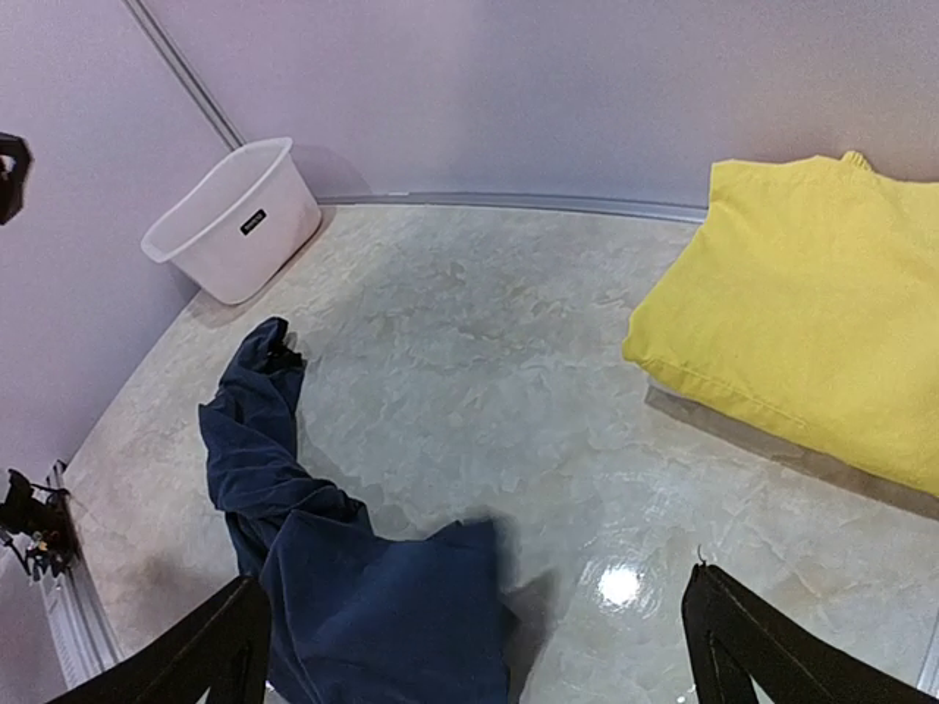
Q1. If the camera had to dodge the yellow garment near (790, 321), which way should it dodge, left or right?
A1. Left

Q2. If you stood in front of the camera, facing it, which way, left or right, would you turn your head to look straight at the yellow garment near (790, 321)?
A2. Left

